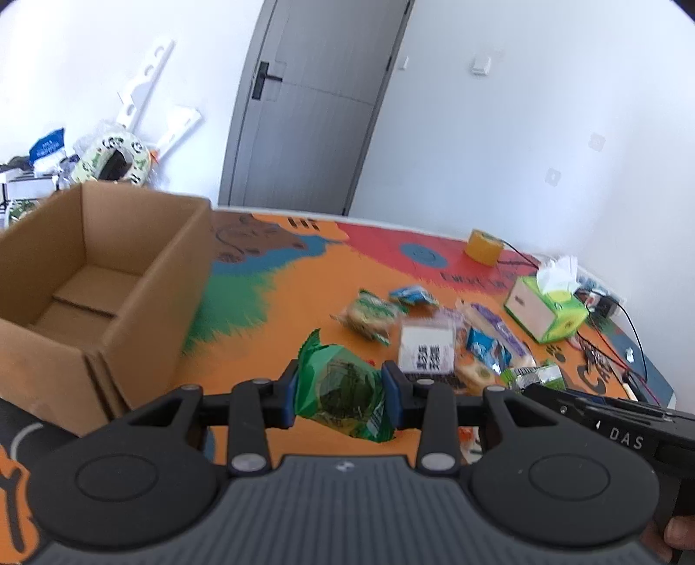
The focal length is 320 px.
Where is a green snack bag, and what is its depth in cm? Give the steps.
Pixel: (339, 389)
Endpoints: (332, 428), (360, 358)
Size in pixels = sqrt((360 - 332)**2 + (428 - 358)**2) = 75 px
True size ~ 3.3 cm
Distance from the camera = focal length * true size / size in pixels = 320 * 3.3 / 75 = 14.1 cm
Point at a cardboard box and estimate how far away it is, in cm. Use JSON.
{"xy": [104, 271], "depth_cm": 27.2}
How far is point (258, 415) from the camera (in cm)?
8.0
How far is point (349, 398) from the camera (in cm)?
12.9
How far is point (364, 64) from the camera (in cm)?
159.2
